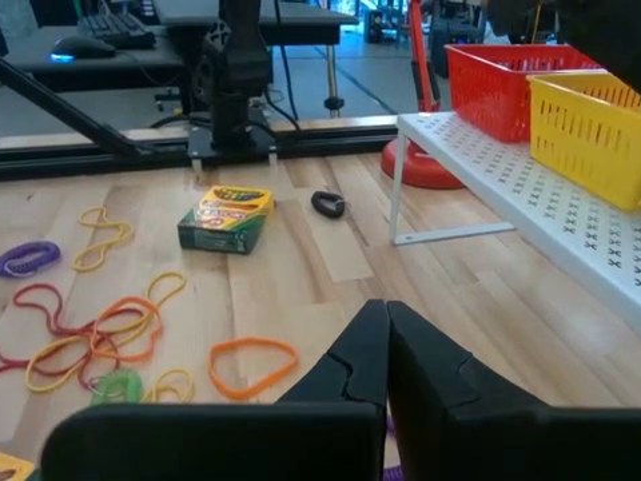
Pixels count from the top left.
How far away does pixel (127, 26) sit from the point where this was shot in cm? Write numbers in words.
One hundred thirteen centimetres.
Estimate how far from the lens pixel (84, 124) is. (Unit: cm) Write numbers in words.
Fifty-nine centimetres.
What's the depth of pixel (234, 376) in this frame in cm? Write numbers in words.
Thirty-two centimetres.
